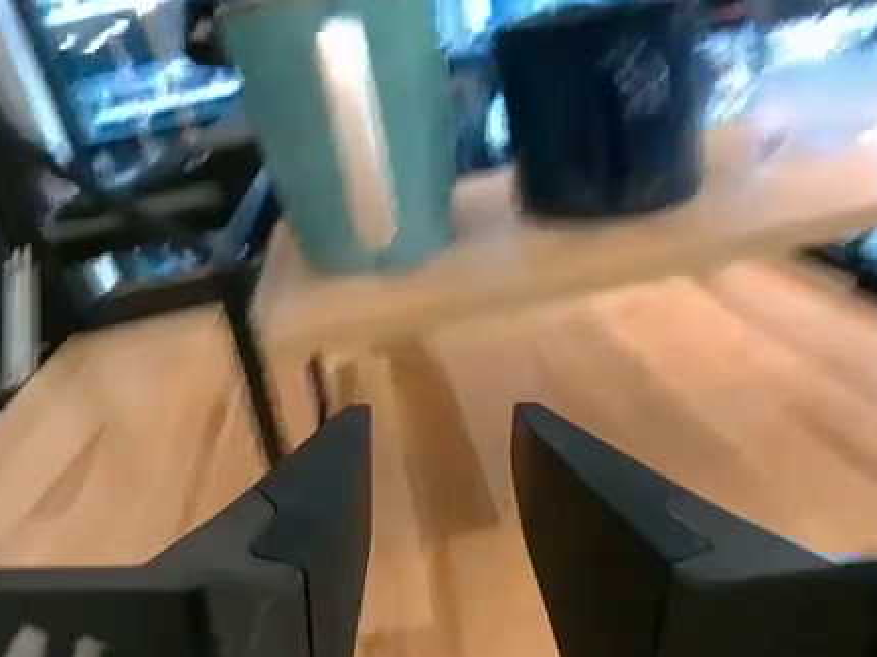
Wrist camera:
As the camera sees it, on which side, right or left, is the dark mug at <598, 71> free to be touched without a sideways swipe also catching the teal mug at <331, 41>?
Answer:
right
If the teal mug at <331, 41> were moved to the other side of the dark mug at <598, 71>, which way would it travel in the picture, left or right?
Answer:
right
